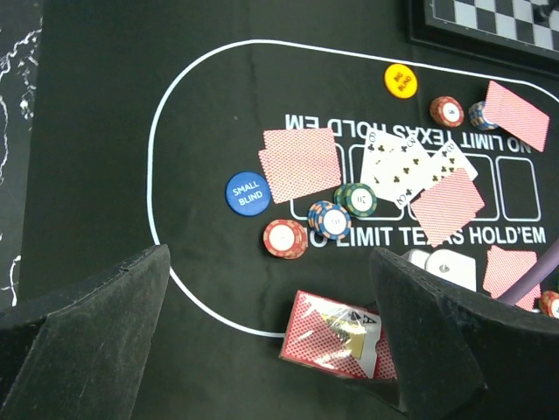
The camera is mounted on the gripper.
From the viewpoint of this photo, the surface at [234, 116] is 15 inches away.
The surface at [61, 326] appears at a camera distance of 3 inches.
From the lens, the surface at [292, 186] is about 15 inches away.
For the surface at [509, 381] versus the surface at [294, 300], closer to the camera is the surface at [509, 381].
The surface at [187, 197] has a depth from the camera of 14 inches.
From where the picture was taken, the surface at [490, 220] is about 19 inches away.
